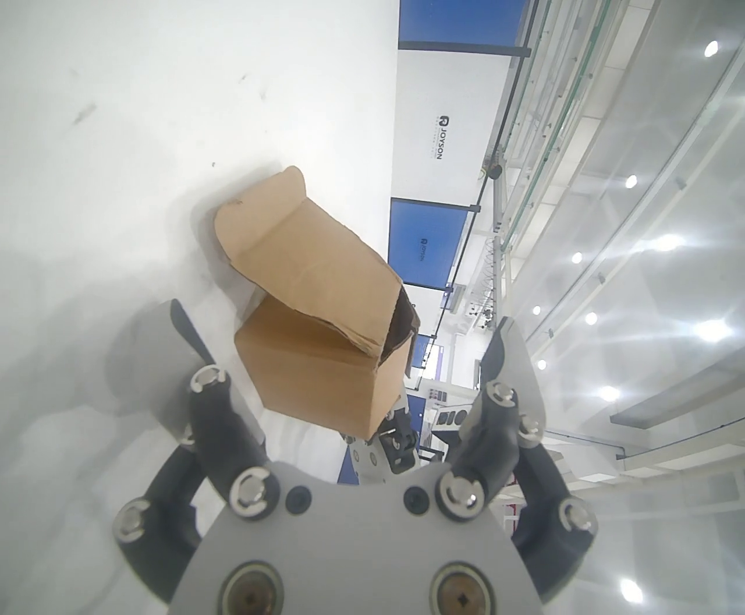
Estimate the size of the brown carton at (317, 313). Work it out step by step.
Actual size ≈ 14.9 cm
Edges: (253, 186), (376, 429)
Apparent size = sqrt((376 - 253)^2 + (429 - 186)^2) = 272 px
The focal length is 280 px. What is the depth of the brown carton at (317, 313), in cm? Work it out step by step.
Distance = focal length * actual size / apparent size = 280 * 14.9 / 272 = 15.3 cm
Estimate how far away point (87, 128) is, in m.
0.067
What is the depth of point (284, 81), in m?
0.150
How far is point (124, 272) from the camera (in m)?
0.086
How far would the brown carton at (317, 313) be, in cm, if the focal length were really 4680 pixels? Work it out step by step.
Distance = focal length * actual size / apparent size = 4680 * 14.9 / 272 = 256.4 cm
